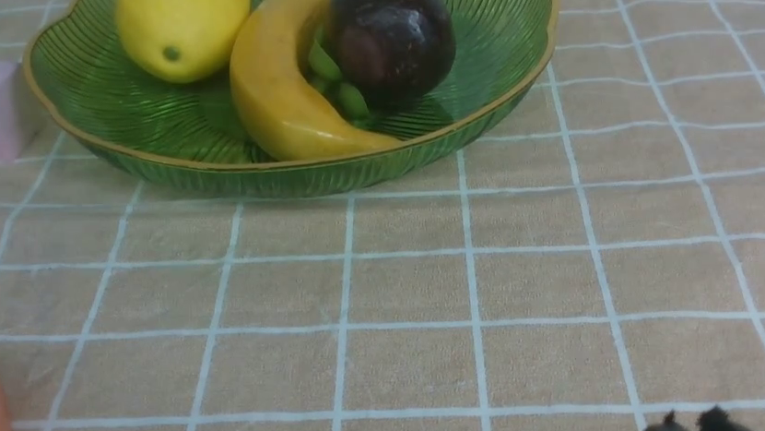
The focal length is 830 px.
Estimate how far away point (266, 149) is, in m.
0.359
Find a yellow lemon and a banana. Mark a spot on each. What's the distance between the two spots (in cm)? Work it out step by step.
Yellow lemon: pixel (182, 5), depth ≈ 38.4 cm
Banana: pixel (274, 86), depth ≈ 35.5 cm
Gap in the image plane ≈ 6.3 cm
Depth gap = 38.4 − 35.5 = 2.9 cm
Total distance = √(gap in the image plane² + depth gap²) = √(6.3² + 2.9²) = 6.9 cm
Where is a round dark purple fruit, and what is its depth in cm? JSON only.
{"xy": [394, 29], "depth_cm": 35.0}
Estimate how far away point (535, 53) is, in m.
0.363
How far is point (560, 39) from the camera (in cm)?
43.3
